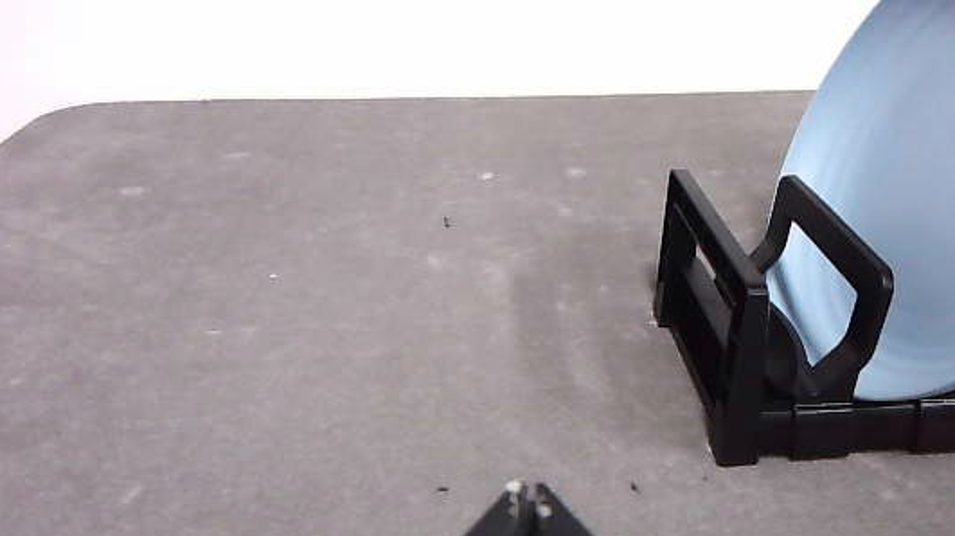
To point my fingers straight at the plate located at x=943, y=134, up or down in my image? Answer: Up.
How far do I shift left or right to line up with the plate located at x=943, y=134? Answer: Right by 7.0 inches.
Along the approach axis, how far is the plate located at x=943, y=134 ahead of the jaws? Answer: About 9.6 inches.
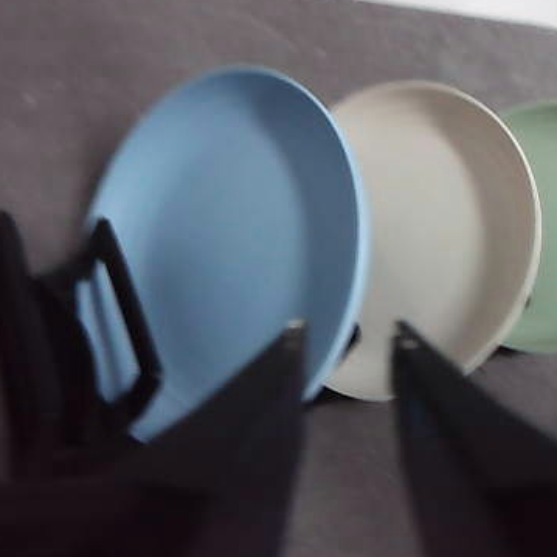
How far do I shift left or right to line up with the blue plate located at x=233, y=197? Answer: Left by 2.5 inches.
Along the approach axis, how far is the blue plate located at x=233, y=197 ahead of the jaws? Answer: About 9.9 inches.
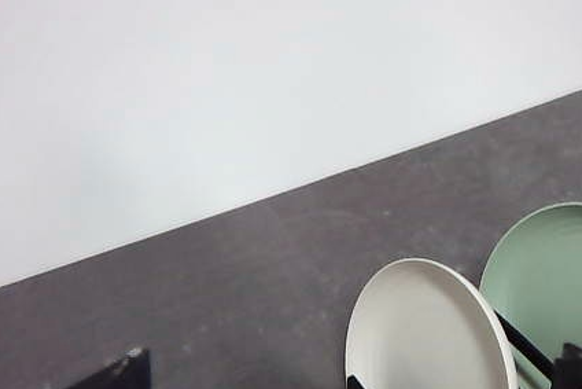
How far do I shift left or right to line up with the plate located at x=424, y=347? Answer: Right by 2.4 inches.
Along the approach axis, how far is the plate located at x=424, y=347 ahead of the jaws? Answer: About 13.9 inches.
